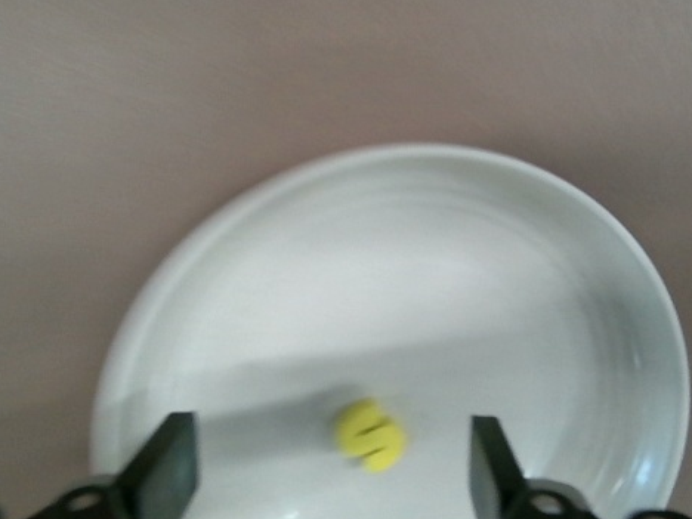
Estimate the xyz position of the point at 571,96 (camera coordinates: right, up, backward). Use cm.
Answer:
(7.9, 5.7, -19.4)

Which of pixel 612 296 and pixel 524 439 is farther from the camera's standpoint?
pixel 524 439

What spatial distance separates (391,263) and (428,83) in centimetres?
6.2

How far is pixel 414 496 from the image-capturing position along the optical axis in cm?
21.7

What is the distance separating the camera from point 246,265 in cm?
18.3

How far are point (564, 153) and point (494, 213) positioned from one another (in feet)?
0.123

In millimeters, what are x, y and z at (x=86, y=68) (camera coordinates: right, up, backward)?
(-81, 59, -178)

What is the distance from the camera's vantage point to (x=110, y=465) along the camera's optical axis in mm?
183

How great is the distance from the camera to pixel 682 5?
19.0cm

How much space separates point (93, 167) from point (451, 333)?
13.2cm

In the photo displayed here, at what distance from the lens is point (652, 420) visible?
20.4cm

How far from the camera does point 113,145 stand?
0.604ft

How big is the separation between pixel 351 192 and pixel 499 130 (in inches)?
2.30

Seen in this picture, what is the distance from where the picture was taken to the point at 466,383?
0.208 meters

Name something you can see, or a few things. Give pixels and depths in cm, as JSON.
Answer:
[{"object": "beige plate", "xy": [549, 244], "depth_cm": 19.1}]

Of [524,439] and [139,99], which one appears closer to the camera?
[139,99]

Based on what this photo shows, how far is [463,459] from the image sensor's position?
215 mm
